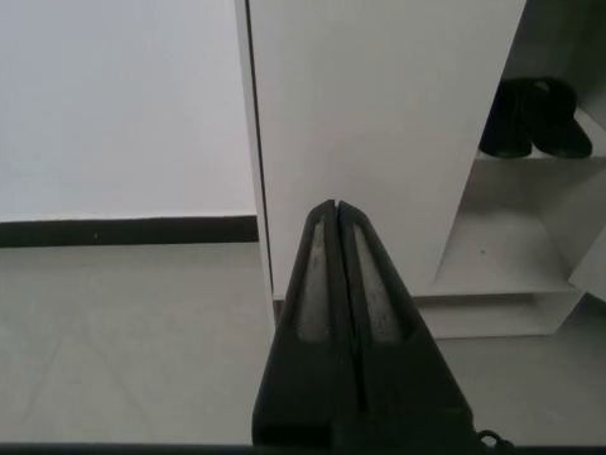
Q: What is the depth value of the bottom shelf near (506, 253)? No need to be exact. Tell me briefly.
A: Approximately 68 centimeters.
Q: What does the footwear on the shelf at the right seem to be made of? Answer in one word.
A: Rubber
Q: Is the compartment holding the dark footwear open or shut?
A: Open
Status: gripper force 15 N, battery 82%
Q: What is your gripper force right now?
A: 15 N
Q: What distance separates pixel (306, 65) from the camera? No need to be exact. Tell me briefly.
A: Roughly 37 centimeters from the viewpoint.
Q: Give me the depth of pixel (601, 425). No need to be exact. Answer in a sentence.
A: The camera is 62 centimeters from pixel (601, 425).
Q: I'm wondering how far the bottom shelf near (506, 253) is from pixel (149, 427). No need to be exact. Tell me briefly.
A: roughly 62 centimeters
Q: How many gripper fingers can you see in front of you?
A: Two
